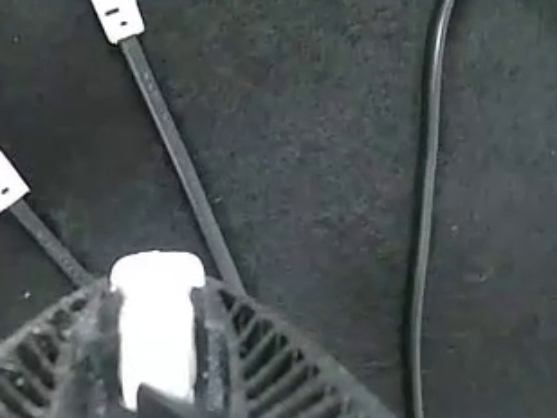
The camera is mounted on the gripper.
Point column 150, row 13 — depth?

about 8.0 inches

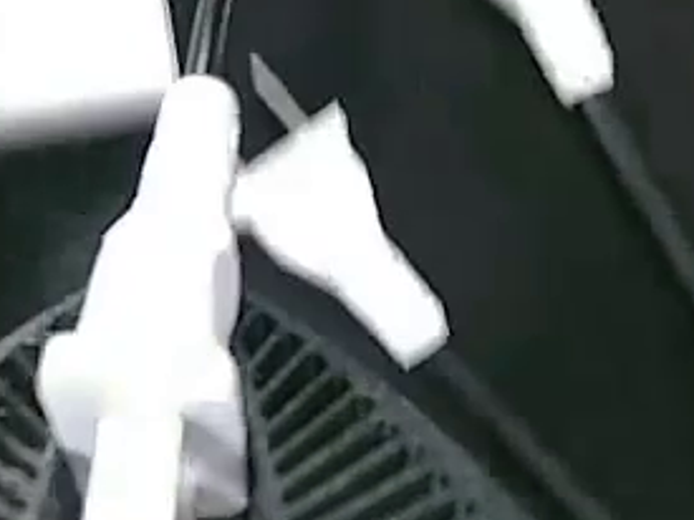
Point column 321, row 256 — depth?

about 7.2 inches

